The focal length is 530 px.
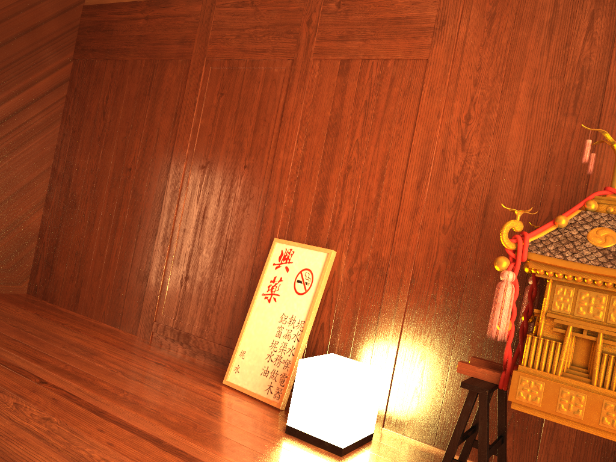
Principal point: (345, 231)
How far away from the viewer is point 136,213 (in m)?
3.49

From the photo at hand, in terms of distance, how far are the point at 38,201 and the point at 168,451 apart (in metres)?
2.84

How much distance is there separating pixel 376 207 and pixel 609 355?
1.29 metres

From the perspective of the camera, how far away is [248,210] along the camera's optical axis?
305cm

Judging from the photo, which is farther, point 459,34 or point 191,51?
point 191,51

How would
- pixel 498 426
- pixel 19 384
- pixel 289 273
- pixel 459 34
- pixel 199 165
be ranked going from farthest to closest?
pixel 199 165 > pixel 289 273 > pixel 459 34 > pixel 19 384 > pixel 498 426

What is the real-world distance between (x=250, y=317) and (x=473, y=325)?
1153 mm

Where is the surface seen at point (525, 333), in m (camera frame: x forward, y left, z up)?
(2.07, -0.70, -0.40)

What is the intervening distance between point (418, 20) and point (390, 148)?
651mm

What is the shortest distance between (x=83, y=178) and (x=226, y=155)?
1318mm

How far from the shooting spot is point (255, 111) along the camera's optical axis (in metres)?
3.10

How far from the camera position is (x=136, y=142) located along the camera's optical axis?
11.7 feet

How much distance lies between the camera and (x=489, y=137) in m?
2.41

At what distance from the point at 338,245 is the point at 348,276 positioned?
169 millimetres

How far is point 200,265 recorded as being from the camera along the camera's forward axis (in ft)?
10.4

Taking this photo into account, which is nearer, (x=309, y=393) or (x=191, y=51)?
(x=309, y=393)

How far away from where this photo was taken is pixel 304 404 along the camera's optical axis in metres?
2.21

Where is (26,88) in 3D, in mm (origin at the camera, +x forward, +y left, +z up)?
(3751, 2251, 1004)

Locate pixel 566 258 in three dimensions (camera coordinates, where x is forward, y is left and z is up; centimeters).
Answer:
(168, -70, -9)

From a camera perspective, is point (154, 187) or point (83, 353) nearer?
point (83, 353)

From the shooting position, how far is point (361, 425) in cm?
223

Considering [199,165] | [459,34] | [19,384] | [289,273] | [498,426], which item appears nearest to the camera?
[498,426]

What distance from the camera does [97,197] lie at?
3698 mm
